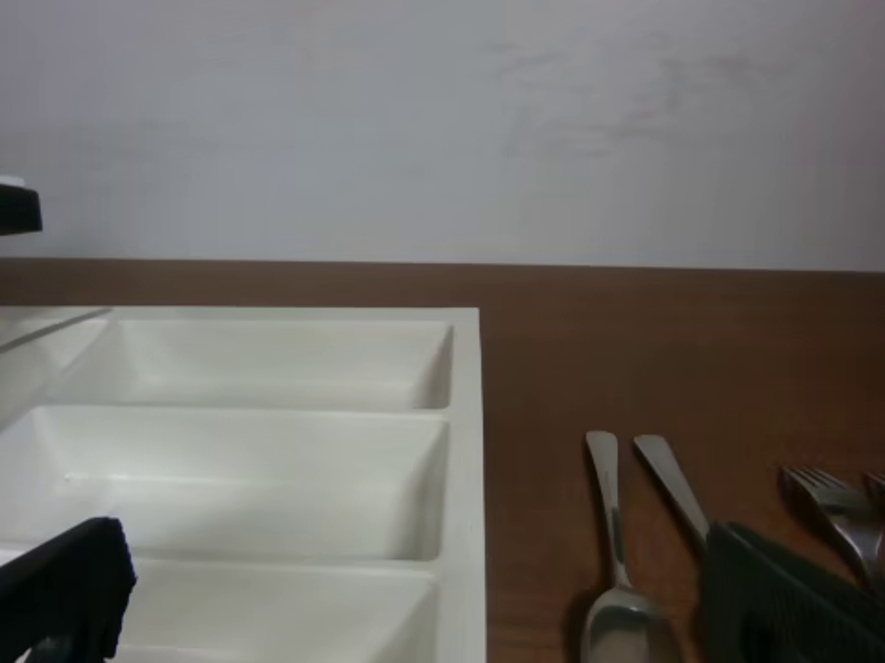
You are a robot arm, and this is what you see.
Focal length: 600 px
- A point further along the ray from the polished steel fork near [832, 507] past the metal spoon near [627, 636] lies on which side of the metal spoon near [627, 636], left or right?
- left
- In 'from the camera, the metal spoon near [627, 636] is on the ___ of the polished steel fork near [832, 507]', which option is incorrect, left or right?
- right
